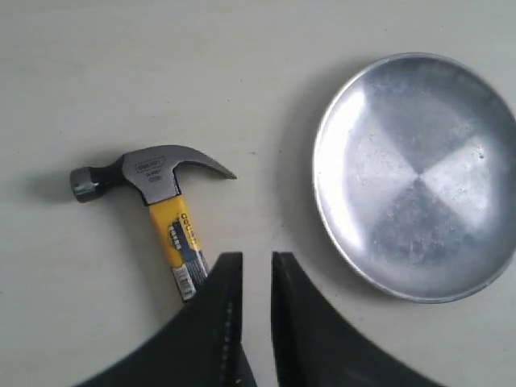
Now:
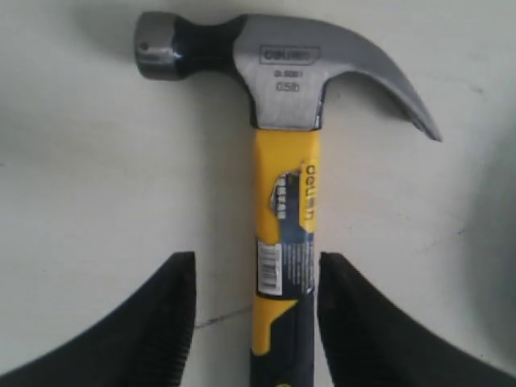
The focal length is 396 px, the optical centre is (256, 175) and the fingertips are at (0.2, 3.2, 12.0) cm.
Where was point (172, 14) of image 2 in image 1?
[85, 167]
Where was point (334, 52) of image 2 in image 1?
[171, 156]
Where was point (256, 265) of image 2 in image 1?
[176, 284]
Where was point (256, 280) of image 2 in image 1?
[180, 293]
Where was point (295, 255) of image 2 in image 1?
[195, 267]
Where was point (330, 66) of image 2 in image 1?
[172, 162]
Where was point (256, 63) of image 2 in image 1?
[136, 173]
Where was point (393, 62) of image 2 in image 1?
[199, 151]
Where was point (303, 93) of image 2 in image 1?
[164, 179]
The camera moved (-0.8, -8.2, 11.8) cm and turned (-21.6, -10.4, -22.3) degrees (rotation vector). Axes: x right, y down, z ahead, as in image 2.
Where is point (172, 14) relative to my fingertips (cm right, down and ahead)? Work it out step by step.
Same point in image 1: (85, 167)
Lens distortion: small
With the camera's turn undone = (85, 167) rotated by (21.6, 10.4, 22.3) degrees = (196, -39)
Disparity in y = -39 - 14 = -53 px
Pixels from centre = -39 - 175 = -214 px
Depth = (focal length * move down - pixels from centre * move ahead) / disparity = (396 * (-8.2) - (-214) * 11.8) / (-53) = (-3247.2 - (-2525.2)) / (-53) = -722 / (-53) = 13.6 cm
Right of the camera = (x - centre x) * depth / focal length = (172 - 256) * 13.6 / 396 = -2.9 cm
Down from the camera = (y - centre y) * depth / focal length = (14 - 175) * 13.6 / 396 = -5.5 cm
Offset = (right, down, depth) - fingertips = (-2.9, -5.5, 13.6) - (0.2, 3.2, 12.0) = (-3.1, -8.7, 1.6) cm
Would closing now pinch that exact spot? no
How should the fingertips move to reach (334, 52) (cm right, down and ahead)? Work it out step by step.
Same point in image 1: (171, 156)
Lens distortion: small
With the camera's turn undone = (171, 156) rotated by (21.6, 10.4, 22.3) degrees = (284, -19)
Disparity in y = -19 - 52 = -71 px
Pixels from centre = -19 - 175 = -194 px
Depth = (focal length * move down - pixels from centre * move ahead) / disparity = (396 * (-8.2) - (-194) * 11.8) / (-71) = (-3247.2 - (-2289.2)) / (-71) = -958 / (-71) = 13.5 cm
Right of the camera = (x - centre x) * depth / focal length = (334 - 256) * 13.5 / 396 = 2.7 cm
Down from the camera = (y - centre y) * depth / focal length = (52 - 175) * 13.5 / 396 = -4.2 cm
Offset = (right, down, depth) - fingertips = (2.7, -4.2, 13.5) - (0.2, 3.2, 12.0) = (2.5, -7.4, 1.5) cm
Would closing now pinch that exact spot? no
